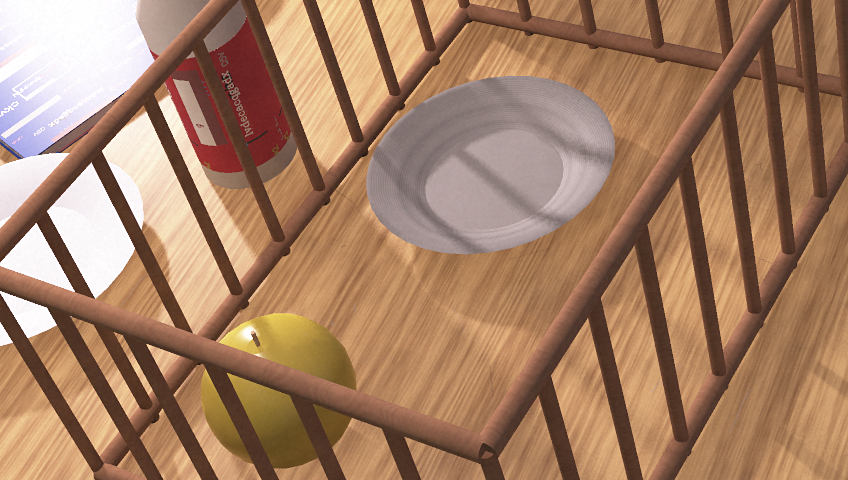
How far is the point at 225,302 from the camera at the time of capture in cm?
101.2

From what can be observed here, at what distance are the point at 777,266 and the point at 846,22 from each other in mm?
138

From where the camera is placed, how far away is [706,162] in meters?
1.019

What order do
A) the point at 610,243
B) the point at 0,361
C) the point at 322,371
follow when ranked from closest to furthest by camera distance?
the point at 610,243 < the point at 322,371 < the point at 0,361

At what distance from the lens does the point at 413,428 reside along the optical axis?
696mm

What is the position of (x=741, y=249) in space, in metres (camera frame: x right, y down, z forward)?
(0.165, 0.005, 0.879)

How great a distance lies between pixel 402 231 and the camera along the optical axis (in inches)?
39.82

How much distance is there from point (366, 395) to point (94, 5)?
25.20 inches

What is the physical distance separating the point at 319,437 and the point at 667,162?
7.86 inches

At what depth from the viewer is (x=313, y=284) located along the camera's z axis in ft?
3.360

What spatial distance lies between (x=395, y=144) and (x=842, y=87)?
280mm

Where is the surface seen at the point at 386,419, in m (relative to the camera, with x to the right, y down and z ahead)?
(-0.016, 0.074, 0.703)

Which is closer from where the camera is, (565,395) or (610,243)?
(610,243)

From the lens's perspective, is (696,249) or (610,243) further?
(696,249)

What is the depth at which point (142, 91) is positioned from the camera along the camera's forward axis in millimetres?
896

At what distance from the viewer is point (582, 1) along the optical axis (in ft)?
3.566

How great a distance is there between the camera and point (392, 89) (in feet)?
3.622

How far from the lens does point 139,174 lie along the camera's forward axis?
1133 mm

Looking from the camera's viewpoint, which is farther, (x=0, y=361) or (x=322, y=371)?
(x=0, y=361)

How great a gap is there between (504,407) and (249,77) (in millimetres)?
419

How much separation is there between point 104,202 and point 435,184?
0.221 meters

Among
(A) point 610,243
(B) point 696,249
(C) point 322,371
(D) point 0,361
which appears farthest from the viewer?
(D) point 0,361

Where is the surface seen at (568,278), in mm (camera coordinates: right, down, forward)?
(83, 22, 980)
